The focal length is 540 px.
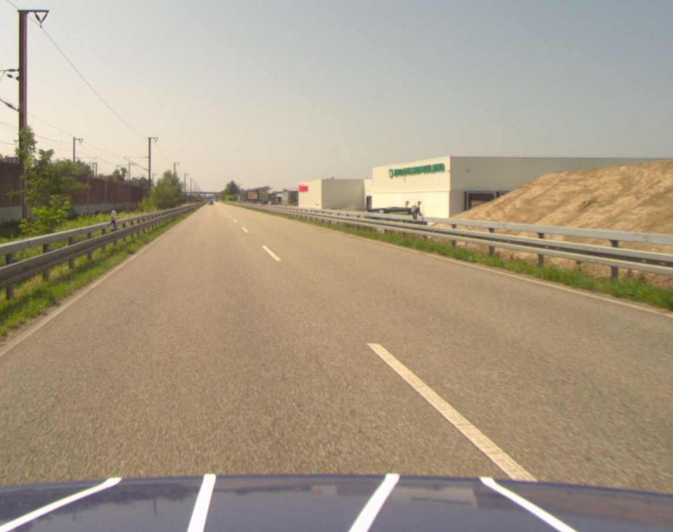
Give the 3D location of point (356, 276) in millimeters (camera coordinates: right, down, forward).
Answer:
(247, 206, 11631)

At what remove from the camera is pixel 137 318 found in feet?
24.2

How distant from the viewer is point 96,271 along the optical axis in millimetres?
11401

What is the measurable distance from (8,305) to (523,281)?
30.8 ft

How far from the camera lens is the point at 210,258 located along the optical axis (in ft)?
48.0

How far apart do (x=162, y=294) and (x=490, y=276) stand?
655 cm

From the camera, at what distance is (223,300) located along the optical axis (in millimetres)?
8873

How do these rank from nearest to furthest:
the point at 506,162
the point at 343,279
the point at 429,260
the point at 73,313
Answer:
the point at 73,313 < the point at 343,279 < the point at 429,260 < the point at 506,162

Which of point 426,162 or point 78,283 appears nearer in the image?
point 78,283

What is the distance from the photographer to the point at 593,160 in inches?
2882

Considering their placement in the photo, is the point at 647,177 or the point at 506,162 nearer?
the point at 647,177

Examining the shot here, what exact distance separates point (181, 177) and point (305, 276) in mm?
68426

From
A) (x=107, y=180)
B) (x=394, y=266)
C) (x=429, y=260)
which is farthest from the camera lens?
(x=107, y=180)

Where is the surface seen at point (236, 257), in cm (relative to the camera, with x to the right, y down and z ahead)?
(-294, -22, 1514)

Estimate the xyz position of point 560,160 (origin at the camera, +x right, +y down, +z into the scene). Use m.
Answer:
(25.38, -13.02, 71.93)

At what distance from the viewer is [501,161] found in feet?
229

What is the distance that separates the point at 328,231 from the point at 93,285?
17.5 m

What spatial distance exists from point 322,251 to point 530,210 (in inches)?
263

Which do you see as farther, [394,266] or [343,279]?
[394,266]

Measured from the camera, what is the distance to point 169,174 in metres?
73.7

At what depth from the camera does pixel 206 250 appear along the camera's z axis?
17175mm

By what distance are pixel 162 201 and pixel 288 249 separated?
50196mm

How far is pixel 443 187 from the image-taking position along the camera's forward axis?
70053mm
